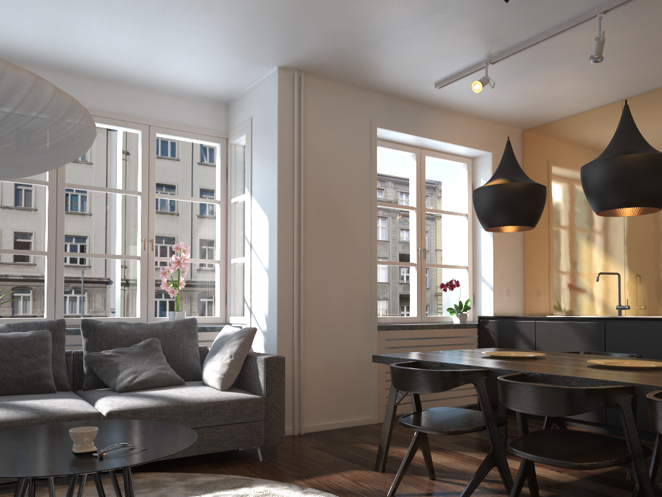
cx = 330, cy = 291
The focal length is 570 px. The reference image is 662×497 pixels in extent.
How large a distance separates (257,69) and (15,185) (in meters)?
56.1

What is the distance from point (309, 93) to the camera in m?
4.49

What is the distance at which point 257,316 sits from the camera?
4563 mm

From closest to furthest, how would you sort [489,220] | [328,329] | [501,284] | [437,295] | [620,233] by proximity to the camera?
[489,220] < [328,329] < [620,233] < [501,284] < [437,295]

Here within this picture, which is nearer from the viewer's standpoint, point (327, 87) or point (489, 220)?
point (489, 220)

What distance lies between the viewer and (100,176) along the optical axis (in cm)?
5412

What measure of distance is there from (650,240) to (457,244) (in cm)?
1811

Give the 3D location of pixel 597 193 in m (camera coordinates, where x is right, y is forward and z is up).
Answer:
(1.24, 2.67, 0.46)

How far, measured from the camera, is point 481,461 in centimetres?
357

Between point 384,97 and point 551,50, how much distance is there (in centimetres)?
139

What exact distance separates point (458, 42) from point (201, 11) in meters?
1.73

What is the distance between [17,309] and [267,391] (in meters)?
55.8

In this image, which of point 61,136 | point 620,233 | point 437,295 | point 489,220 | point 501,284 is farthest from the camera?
point 437,295

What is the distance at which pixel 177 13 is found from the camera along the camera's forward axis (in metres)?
3.56

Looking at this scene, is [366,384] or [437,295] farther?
[437,295]

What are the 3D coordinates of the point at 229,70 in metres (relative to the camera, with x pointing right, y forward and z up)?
(-0.79, 4.42, 1.70)

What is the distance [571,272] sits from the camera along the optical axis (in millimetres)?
5401

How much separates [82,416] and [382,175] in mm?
58507

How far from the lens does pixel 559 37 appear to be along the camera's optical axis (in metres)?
3.88

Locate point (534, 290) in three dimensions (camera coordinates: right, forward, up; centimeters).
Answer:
(205, 574, 1)

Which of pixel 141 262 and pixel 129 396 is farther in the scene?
pixel 141 262

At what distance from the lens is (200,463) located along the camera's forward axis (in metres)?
3.52

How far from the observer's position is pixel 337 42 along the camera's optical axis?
12.9ft
